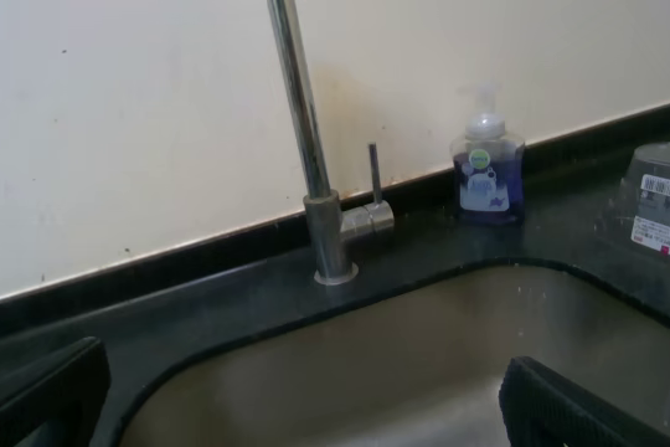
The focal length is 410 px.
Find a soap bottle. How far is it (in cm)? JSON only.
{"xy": [486, 149], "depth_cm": 49.0}
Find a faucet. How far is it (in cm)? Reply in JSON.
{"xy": [338, 227], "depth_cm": 43.0}
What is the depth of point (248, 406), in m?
0.41
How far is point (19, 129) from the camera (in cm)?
41.7
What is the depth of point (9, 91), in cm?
40.4
